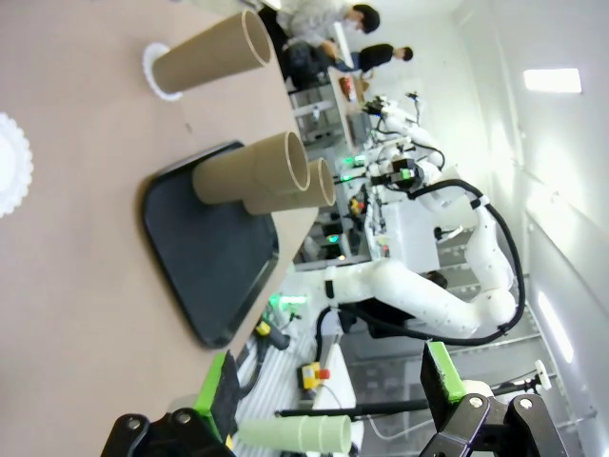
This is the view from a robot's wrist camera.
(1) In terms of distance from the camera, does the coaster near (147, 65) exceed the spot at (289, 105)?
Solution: no
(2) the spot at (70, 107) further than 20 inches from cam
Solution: no
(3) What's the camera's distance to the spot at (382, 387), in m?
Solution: The spot at (382, 387) has a depth from the camera of 3.530 meters.
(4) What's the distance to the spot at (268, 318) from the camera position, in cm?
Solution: The spot at (268, 318) is at a depth of 96.4 centimeters.
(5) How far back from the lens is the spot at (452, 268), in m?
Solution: The distance between the lens and the spot at (452, 268) is 4.631 meters.
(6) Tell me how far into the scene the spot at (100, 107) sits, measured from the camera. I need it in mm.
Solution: The range from the camera to the spot at (100, 107) is 335 millimeters.
